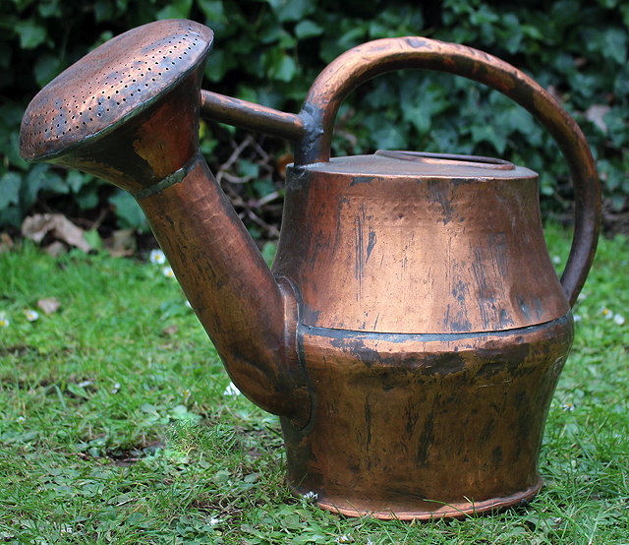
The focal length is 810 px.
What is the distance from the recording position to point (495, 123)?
3748mm

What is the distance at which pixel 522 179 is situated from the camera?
5.21 feet

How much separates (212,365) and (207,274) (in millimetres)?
1072

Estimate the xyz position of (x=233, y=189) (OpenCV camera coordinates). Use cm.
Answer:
(-40, -41, 396)

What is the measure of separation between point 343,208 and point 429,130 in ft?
7.77

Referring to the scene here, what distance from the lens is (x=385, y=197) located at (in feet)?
4.94

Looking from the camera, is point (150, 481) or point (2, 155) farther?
point (2, 155)

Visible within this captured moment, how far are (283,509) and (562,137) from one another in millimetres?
984

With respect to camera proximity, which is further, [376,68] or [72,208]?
[72,208]

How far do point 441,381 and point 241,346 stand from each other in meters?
0.38

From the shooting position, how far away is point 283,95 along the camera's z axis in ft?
12.3

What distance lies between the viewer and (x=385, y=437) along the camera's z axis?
1.52m

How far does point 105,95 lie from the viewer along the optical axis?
4.25ft

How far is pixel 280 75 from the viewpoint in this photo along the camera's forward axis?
365 cm

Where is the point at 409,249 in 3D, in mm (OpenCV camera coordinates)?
(175, -43, 1502)

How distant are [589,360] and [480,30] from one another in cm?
178

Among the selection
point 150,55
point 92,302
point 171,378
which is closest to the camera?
point 150,55

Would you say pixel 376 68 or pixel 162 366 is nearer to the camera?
pixel 376 68

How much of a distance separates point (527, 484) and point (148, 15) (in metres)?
2.72

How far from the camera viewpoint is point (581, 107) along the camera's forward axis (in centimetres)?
402

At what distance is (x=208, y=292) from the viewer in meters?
1.49

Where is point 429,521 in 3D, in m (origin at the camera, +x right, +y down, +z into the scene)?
(0.22, 0.48, 1.56)

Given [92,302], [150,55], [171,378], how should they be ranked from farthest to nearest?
[92,302] → [171,378] → [150,55]
